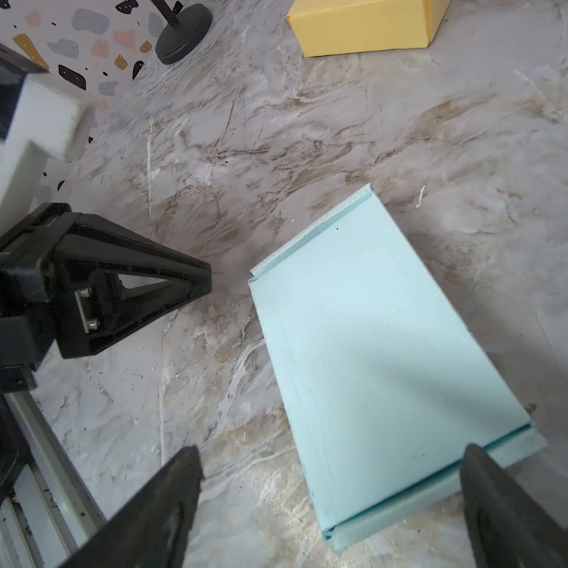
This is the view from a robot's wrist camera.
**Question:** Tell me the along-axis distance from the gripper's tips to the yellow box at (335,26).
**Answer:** I'd say 32.6 cm.

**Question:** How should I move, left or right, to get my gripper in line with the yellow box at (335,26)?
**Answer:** Hmm, right.

